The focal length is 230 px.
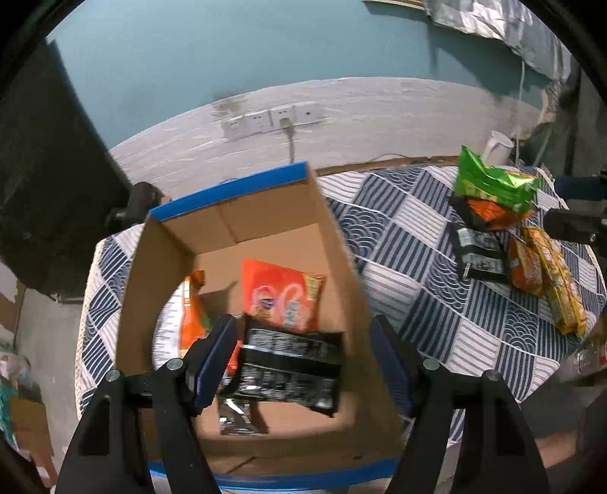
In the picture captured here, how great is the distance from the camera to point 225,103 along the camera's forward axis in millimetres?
620

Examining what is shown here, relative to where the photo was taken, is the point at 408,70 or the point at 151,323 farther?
the point at 408,70

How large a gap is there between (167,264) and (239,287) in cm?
10.8

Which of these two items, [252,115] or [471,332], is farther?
[252,115]

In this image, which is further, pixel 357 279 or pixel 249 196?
pixel 249 196

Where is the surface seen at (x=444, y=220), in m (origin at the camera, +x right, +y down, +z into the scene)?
(0.225, -0.056, 0.316)

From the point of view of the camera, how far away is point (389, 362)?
80 mm

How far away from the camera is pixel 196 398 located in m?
0.06

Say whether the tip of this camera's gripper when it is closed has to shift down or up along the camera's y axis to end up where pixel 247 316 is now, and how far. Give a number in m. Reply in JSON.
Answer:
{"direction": "down", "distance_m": 0.025}

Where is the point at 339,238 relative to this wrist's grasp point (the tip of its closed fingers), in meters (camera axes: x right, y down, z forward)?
(0.031, -0.049, 0.056)

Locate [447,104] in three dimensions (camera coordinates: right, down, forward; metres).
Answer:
(0.578, -0.603, 0.645)

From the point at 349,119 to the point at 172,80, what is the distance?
633 mm

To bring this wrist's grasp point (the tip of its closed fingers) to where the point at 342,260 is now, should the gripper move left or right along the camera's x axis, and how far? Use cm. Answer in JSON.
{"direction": "right", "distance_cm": 3.5}

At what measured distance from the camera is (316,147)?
81.7cm

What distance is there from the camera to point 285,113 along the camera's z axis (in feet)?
2.25

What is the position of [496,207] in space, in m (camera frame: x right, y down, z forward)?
(0.270, -0.068, 0.235)

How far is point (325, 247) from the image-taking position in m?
0.30

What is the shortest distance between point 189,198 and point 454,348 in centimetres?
36.7

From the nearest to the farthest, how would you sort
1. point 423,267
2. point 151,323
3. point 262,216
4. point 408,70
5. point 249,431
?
point 249,431
point 151,323
point 423,267
point 262,216
point 408,70

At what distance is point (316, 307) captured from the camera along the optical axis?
25.8 centimetres

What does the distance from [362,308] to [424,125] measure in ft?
3.05

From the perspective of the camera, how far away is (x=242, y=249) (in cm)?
34.0

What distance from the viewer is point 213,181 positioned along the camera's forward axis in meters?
0.88

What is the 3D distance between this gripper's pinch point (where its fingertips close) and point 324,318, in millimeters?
138

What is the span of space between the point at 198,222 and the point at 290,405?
0.26 metres

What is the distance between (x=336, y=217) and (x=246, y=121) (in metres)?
0.59

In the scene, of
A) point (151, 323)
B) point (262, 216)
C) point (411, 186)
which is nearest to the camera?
point (151, 323)
